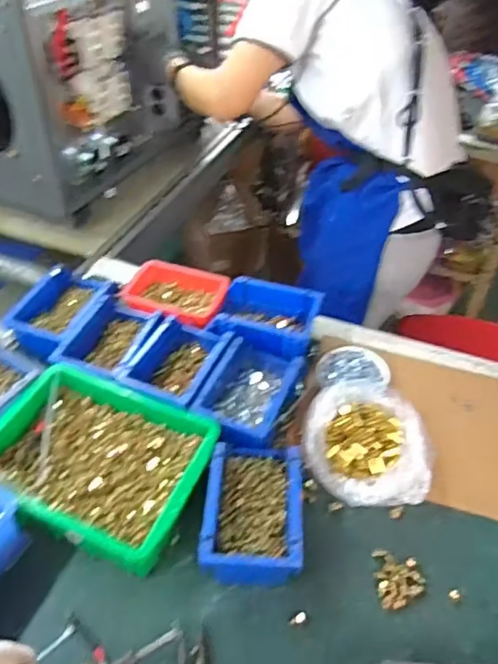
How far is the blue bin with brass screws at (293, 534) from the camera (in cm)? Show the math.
Endpoints: (250, 449), (250, 585)
True span ~ 15.3 cm
Apparent span = 585 - 449 = 136 px
Focal length ~ 550 px
Distance = focal length * true span / apparent span = 550 * 15.3 / 136 = 61.9 cm
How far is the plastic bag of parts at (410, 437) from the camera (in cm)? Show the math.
Endpoints: (301, 446), (429, 446)
True span ~ 16.5 cm
Apparent span = 429 - 301 = 128 px
Distance = focal length * true span / apparent span = 550 * 16.5 / 128 = 70.9 cm
